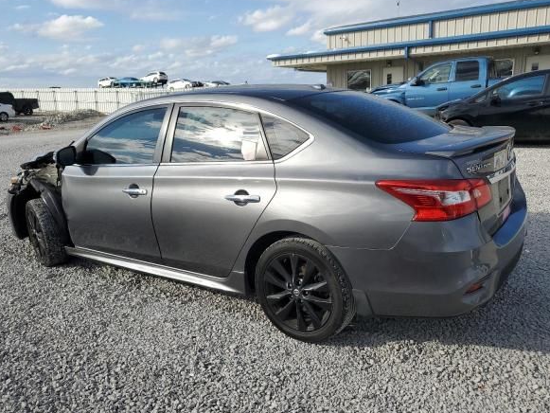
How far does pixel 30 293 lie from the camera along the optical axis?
407cm

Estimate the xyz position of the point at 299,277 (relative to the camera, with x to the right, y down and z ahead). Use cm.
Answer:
(15, 43, 305)

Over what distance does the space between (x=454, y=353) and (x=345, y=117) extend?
5.15 feet

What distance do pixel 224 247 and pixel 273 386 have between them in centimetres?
97

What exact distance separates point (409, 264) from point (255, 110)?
1382mm

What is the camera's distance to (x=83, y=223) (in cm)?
417

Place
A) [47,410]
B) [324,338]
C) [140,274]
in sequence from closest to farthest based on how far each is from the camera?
[47,410] → [324,338] → [140,274]

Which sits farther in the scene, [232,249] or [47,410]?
[232,249]

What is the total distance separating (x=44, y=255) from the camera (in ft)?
14.9

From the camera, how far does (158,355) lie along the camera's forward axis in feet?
10.0

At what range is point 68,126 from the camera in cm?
2888

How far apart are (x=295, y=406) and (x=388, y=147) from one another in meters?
1.50

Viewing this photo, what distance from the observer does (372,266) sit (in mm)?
2746

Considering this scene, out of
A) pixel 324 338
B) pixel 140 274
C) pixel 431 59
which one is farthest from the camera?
pixel 431 59

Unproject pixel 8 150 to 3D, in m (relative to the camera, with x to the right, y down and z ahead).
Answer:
(-8.57, -1.81, 15.85)

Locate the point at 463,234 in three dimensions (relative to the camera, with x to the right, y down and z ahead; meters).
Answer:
(0.99, 0.15, 2.63)

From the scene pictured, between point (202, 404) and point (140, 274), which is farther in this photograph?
point (140, 274)

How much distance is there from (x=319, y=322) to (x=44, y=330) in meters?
1.93

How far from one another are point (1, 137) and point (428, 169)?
23996 mm

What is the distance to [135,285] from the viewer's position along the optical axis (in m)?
4.15

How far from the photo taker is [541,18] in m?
20.2

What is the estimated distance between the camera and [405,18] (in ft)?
77.8

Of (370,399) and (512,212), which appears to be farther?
(512,212)
